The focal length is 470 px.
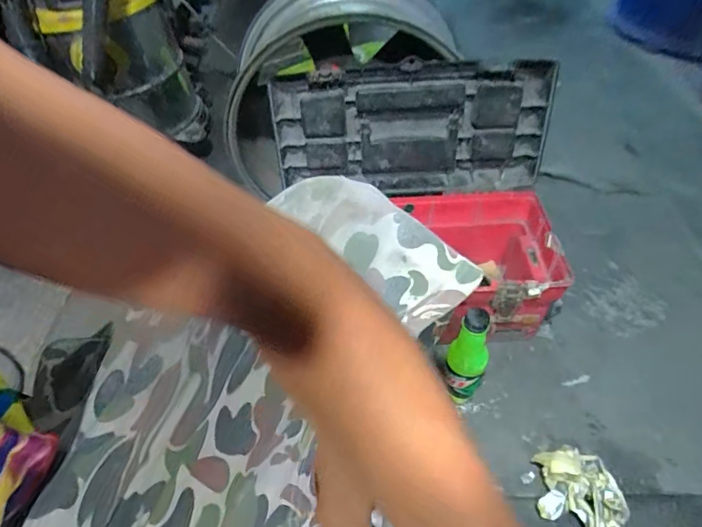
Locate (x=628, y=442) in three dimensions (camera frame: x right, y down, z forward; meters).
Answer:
(0.393, 0.253, 0.662)

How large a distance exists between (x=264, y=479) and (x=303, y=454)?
41 mm

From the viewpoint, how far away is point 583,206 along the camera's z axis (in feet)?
3.162

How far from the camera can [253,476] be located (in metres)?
0.292

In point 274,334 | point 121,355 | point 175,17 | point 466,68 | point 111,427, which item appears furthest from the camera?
point 175,17

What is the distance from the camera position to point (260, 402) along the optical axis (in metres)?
0.283

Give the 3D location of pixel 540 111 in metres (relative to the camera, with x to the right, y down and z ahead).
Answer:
(0.289, -0.231, 0.713)

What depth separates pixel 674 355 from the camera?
743 millimetres

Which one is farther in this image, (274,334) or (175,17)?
(175,17)

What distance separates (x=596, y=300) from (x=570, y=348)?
115 mm

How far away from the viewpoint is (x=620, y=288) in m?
0.843

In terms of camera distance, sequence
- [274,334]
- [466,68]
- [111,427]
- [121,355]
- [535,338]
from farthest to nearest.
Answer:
[535,338] > [466,68] > [121,355] > [111,427] > [274,334]

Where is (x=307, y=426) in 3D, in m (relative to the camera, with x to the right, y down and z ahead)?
(-0.031, 0.115, 0.331)

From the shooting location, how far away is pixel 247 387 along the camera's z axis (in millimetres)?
281

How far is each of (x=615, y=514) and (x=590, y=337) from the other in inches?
11.75

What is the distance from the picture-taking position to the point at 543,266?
0.719 meters

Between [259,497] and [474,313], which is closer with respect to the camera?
[259,497]

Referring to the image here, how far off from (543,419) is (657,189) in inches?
23.51

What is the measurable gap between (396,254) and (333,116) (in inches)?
18.92

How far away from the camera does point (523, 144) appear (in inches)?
29.63

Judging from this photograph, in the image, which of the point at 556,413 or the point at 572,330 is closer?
the point at 556,413

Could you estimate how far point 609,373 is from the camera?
0.742 m
